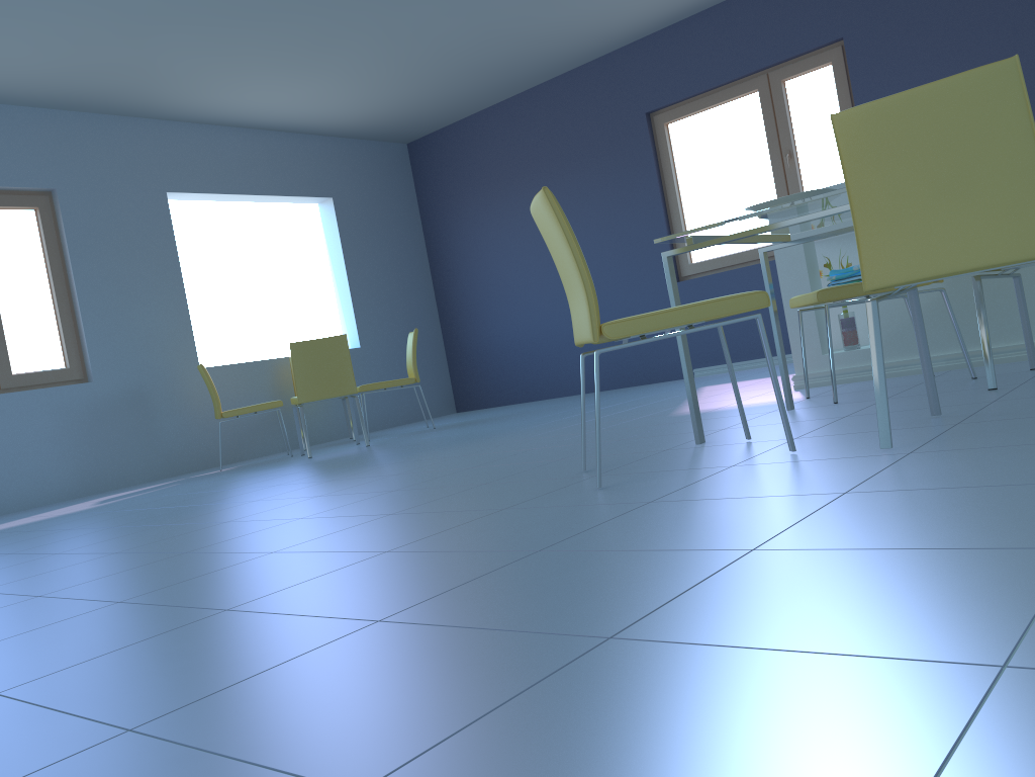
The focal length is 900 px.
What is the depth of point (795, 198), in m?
2.366
